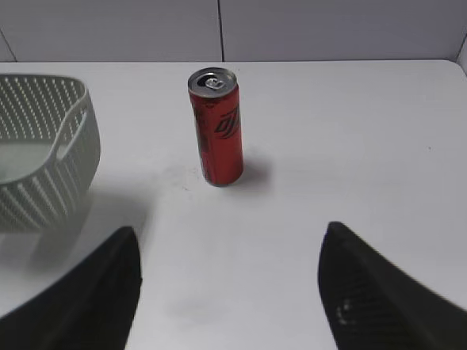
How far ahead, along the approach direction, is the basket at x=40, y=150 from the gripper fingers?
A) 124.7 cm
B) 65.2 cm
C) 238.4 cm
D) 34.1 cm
D)
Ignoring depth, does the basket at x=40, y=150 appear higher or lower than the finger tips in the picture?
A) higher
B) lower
A)
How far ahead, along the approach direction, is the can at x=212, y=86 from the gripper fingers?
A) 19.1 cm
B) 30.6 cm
B)
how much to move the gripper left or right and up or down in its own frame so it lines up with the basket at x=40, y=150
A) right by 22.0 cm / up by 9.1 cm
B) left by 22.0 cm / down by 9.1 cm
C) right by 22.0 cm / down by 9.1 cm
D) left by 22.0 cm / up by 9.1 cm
B)
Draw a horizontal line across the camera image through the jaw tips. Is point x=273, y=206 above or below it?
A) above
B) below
A)
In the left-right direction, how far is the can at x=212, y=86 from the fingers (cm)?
left by 1.3 cm
